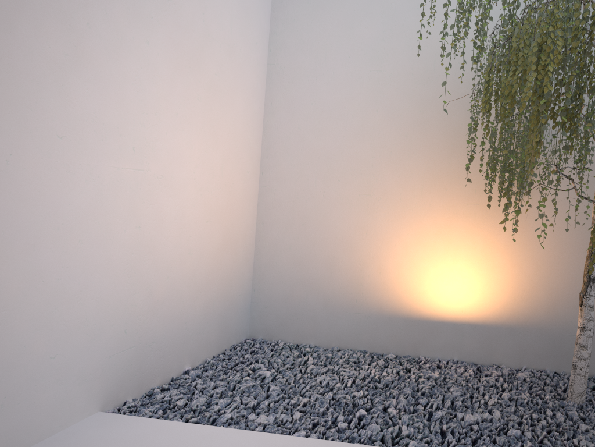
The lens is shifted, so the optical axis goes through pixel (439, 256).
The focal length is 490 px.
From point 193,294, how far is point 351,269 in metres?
1.08

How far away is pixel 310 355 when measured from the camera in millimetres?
3409

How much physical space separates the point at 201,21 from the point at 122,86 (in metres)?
0.77

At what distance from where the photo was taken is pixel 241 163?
333cm

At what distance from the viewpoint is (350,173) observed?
3.56 m

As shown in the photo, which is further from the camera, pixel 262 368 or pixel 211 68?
pixel 262 368

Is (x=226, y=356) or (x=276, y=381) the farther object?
(x=226, y=356)

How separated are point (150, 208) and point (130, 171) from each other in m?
0.23

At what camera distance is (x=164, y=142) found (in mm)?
2515

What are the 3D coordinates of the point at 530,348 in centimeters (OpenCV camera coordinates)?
(70, 67, 355)

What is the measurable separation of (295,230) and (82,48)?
6.01 feet

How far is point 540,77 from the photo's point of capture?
1.83 m

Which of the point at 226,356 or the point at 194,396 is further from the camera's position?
the point at 226,356

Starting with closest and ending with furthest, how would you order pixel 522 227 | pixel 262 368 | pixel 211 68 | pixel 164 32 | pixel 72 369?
pixel 72 369 < pixel 164 32 < pixel 211 68 < pixel 262 368 < pixel 522 227

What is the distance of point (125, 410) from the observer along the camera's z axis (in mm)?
2348

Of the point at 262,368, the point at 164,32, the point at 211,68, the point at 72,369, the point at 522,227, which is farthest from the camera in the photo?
the point at 522,227

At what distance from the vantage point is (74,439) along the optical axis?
78.9 inches

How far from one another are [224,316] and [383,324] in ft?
3.60

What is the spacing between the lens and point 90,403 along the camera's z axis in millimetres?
2208

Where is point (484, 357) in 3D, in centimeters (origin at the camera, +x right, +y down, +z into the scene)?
(38, 73, 358)

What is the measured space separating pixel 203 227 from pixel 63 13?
4.36 feet

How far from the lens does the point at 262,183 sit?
3622mm

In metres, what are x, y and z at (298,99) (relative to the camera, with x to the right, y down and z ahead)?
(-1.01, -1.14, 3.55)
